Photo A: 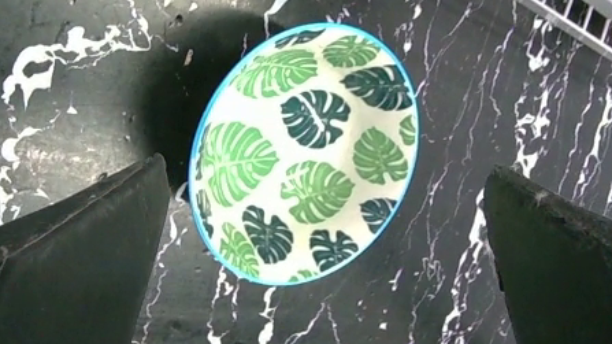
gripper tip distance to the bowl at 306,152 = 15 centimeters.
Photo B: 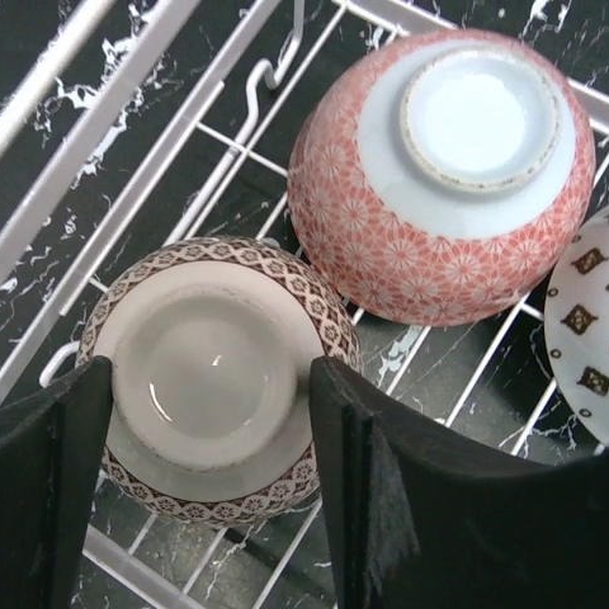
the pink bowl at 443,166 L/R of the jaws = Right.
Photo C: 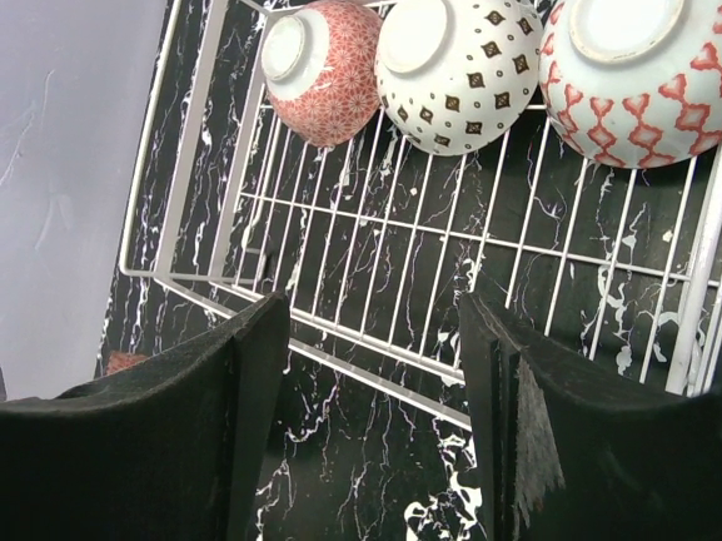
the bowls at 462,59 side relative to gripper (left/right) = Right.
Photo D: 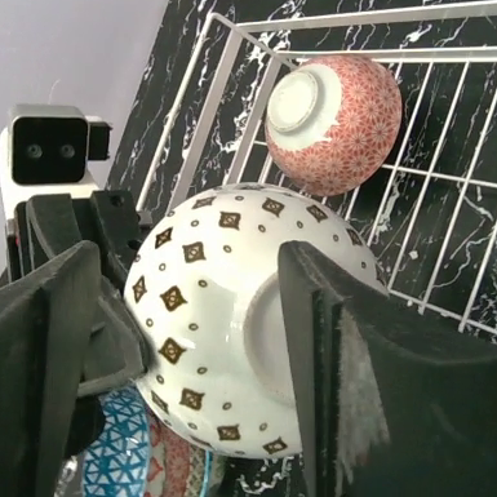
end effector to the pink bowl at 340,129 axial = 18 centimeters.
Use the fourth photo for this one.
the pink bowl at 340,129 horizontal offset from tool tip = 10 centimeters to the right.
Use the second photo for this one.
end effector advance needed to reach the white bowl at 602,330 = 2 centimeters.
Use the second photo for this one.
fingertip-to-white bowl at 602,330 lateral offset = 13 centimeters to the right.
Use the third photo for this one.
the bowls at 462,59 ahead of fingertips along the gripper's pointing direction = 17 centimeters.
